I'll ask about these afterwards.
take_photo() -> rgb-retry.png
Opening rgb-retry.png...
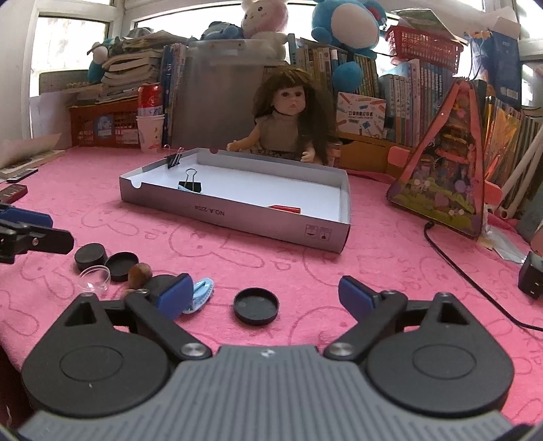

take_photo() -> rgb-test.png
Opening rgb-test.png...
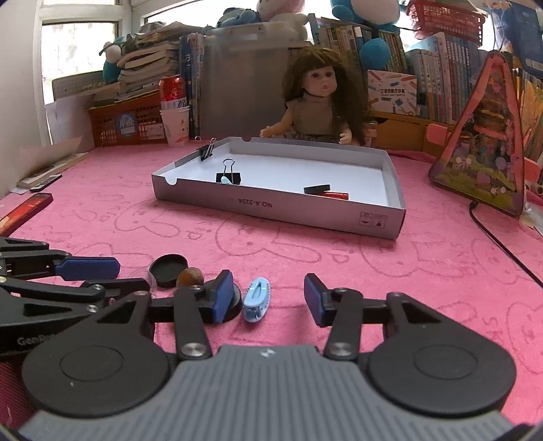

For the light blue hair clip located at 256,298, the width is 0.7 inches.
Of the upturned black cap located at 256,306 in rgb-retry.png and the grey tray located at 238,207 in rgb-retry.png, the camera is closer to the upturned black cap.
